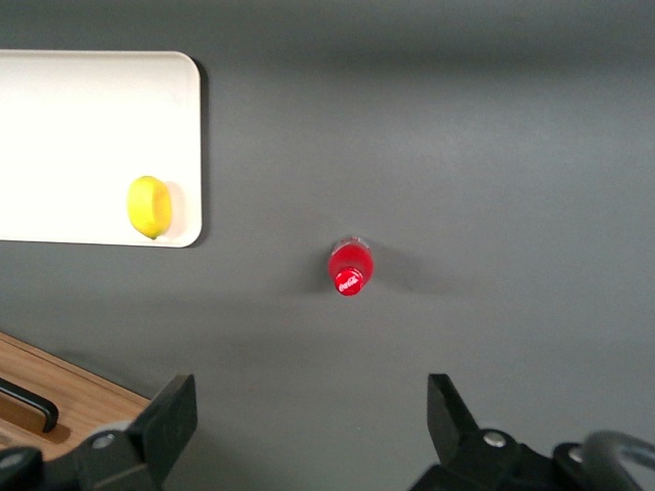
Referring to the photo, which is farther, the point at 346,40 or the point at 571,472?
the point at 346,40

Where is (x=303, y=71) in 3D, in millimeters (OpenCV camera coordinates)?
(-39, -234, 526)

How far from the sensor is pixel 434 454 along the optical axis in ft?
1.93

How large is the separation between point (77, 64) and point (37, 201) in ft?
0.66

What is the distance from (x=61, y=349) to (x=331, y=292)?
1.392 feet

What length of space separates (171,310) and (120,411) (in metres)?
0.15

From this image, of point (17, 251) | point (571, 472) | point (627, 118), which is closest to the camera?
point (571, 472)

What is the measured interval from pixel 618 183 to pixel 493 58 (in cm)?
23.7

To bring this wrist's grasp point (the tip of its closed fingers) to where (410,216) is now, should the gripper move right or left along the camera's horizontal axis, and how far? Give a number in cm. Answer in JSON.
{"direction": "right", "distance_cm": 11.8}

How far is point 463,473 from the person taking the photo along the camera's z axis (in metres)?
0.08

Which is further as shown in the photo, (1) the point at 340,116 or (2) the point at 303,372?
(2) the point at 303,372

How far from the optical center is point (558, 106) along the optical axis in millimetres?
515

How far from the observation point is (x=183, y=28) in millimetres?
526

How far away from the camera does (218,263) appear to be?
0.57 m

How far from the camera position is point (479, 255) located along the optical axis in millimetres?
545

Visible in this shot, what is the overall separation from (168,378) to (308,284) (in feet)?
0.86

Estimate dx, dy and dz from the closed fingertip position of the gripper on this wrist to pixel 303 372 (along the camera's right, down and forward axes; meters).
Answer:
(-0.033, 0.134, 0.427)

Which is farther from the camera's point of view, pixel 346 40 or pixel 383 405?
pixel 383 405

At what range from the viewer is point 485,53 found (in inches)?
20.12

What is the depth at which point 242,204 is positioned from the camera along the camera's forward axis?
55.4 cm

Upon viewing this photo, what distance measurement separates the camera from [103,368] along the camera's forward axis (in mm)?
599

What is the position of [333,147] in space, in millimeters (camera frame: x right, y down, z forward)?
(1, -134, 537)

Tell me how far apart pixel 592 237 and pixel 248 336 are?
50.1 centimetres

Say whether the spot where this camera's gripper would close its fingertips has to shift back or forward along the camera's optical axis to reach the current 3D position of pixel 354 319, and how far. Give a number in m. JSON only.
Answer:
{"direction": "forward", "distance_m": 0.412}

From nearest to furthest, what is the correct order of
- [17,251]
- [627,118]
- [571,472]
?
1. [571,472]
2. [627,118]
3. [17,251]

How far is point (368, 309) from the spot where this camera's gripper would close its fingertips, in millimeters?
415

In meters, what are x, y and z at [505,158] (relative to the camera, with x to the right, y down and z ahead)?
(0.232, -0.118, 0.527)
